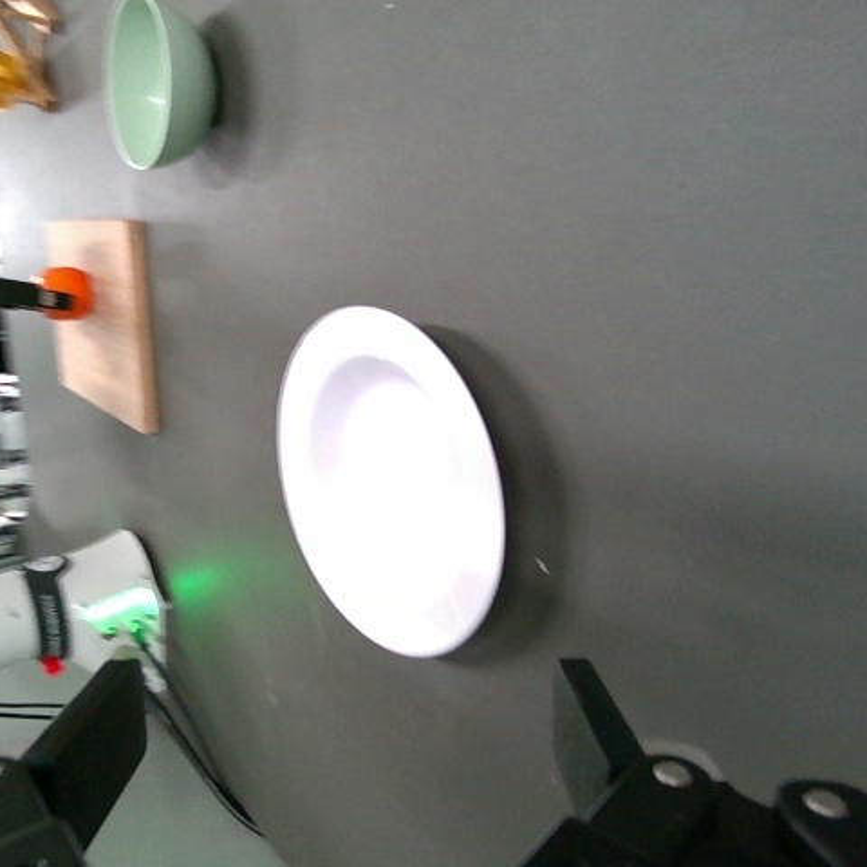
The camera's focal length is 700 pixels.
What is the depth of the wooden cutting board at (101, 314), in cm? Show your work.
Actual size ≈ 23.2 cm
Edge pixels: (94, 221), (109, 412)
Size in pixels = √((109 - 94)² + (412 - 221)²) = 192 px
Distance from the camera = focal length · actual size / size in pixels = 700 · 23.2 / 192 = 84.6 cm
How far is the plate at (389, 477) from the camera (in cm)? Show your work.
Actual size ≈ 21.5 cm
Edge pixels: (334, 311), (447, 651)
Size in pixels = √((447 - 334)² + (651 - 311)²) = 358 px
Distance from the camera = focal length · actual size / size in pixels = 700 · 21.5 / 358 = 42.0 cm
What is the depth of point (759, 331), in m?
0.274
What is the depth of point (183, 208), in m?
0.657
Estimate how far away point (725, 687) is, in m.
0.309
